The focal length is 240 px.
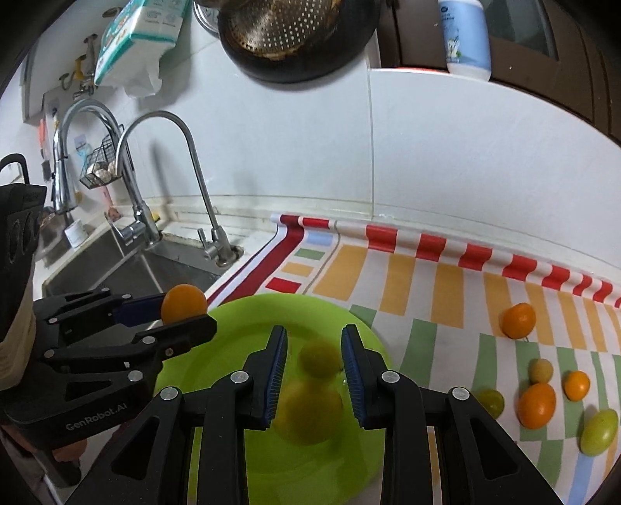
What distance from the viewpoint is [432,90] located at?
0.191 m

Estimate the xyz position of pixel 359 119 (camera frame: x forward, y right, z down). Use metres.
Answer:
(0.253, 0.056, -0.184)

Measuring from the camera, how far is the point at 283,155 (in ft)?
1.080

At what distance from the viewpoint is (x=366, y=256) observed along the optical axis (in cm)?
32.5

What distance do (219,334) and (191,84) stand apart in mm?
423

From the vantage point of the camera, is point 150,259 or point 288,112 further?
point 150,259

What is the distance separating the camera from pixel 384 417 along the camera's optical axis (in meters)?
0.065

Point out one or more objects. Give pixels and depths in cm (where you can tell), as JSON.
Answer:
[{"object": "yellow-green fruit", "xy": [309, 414], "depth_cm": 12.5}, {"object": "steel sink", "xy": [128, 272], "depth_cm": 40.5}, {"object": "plate", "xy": [311, 474]}, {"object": "small green fruit", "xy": [320, 357]}, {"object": "orange", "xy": [183, 303], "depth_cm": 14.1}, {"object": "striped mat", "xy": [427, 280], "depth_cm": 27.5}]

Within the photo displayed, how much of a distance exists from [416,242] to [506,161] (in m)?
0.167

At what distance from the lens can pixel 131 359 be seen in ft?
0.270

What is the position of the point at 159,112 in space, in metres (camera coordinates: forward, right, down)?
(0.196, -0.184, -0.184)

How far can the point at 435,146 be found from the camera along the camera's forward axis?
9.18 inches

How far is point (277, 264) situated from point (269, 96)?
0.247 meters

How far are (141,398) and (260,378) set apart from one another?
0.181ft

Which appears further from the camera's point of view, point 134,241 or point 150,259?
point 134,241

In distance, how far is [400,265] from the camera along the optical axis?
30.2 cm

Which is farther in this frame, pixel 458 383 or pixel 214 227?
pixel 214 227

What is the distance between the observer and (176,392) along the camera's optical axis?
6.4 cm
